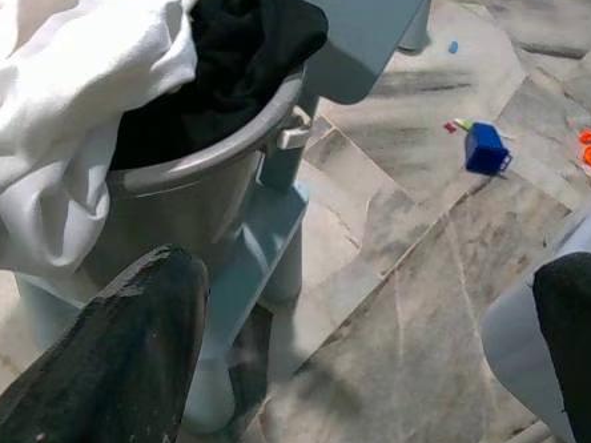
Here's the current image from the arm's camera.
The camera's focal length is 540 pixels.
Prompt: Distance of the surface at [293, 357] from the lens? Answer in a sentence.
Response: The z-distance from the camera to the surface at [293, 357] is 91.4 cm.

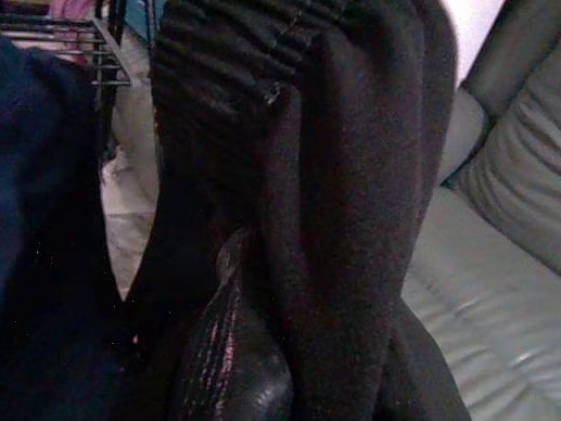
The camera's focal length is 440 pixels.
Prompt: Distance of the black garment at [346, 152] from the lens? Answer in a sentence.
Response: The z-distance from the camera to the black garment at [346, 152] is 6.8 cm.

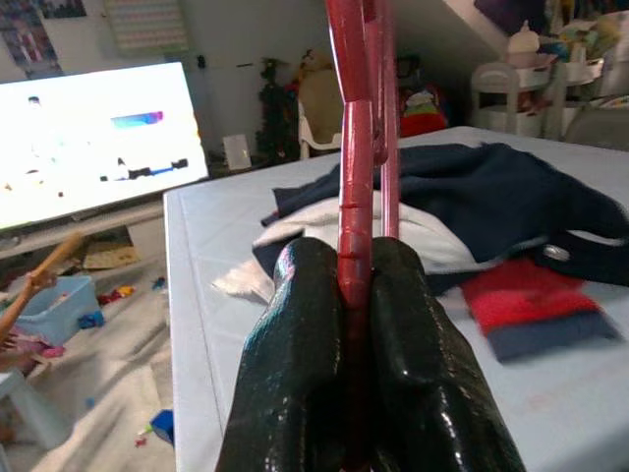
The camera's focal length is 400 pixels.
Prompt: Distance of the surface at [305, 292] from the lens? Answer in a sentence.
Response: The z-distance from the camera to the surface at [305, 292] is 7.0 cm.

